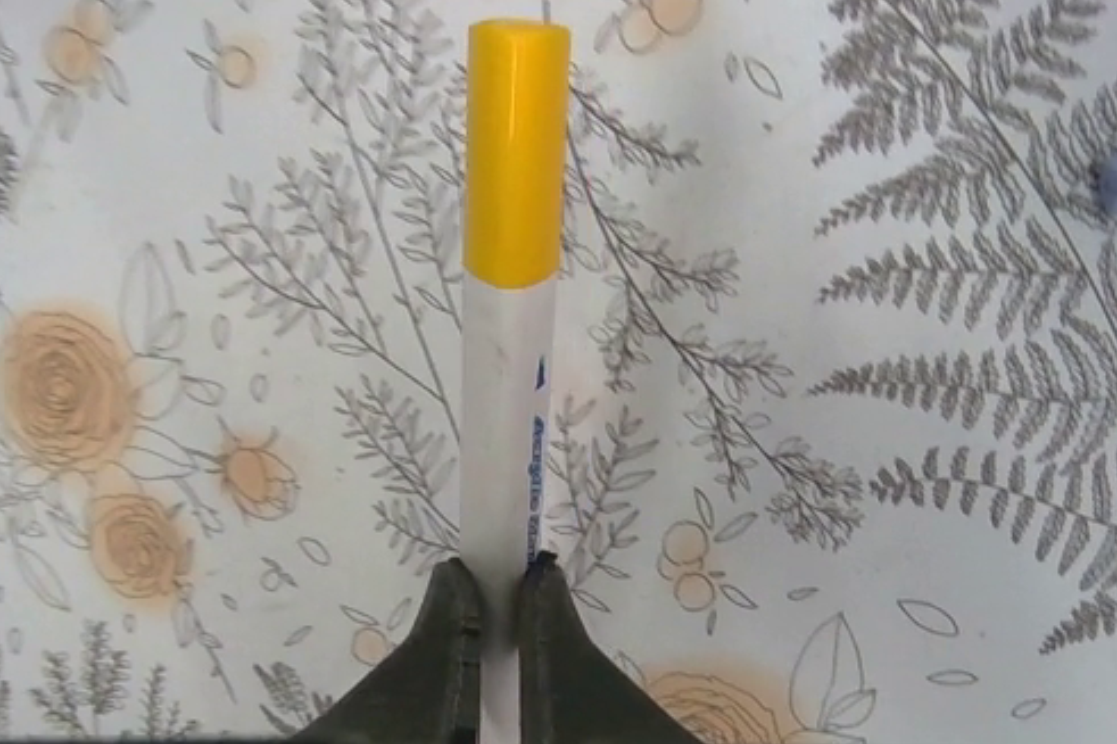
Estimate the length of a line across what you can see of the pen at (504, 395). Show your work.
Real size: about 1.2 cm
Endpoints: (461, 394), (546, 397)
Size in pixels = sqrt((546 - 461)^2 + (397 - 394)^2) = 85 px
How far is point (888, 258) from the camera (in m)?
0.167
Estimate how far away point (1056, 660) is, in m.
0.172
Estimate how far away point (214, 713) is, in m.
0.222
